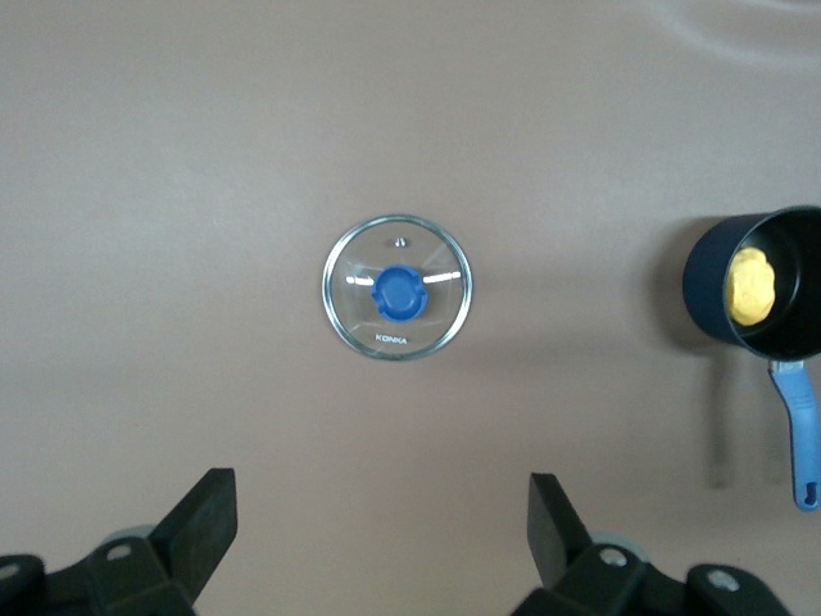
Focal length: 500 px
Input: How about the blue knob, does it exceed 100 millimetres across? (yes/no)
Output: no
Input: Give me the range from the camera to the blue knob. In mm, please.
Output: 526 millimetres
